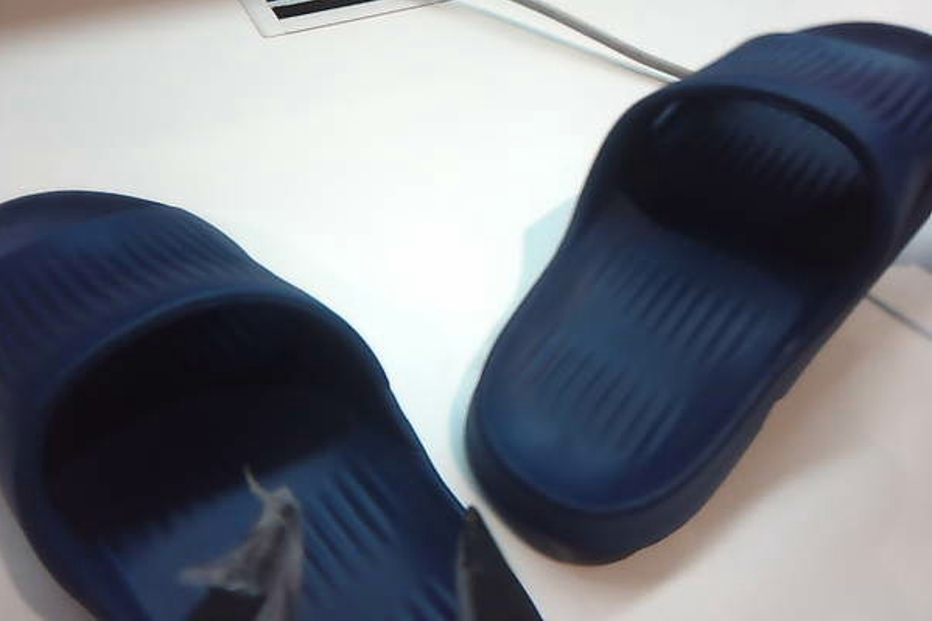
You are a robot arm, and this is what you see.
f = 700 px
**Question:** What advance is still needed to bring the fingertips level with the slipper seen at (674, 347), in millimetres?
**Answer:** 149 mm.

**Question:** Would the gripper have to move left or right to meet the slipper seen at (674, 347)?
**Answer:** Right.

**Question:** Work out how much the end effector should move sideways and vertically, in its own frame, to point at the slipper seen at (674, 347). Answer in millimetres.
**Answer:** 92 mm right, then 80 mm down.

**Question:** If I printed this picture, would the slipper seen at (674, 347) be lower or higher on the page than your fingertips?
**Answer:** Higher.

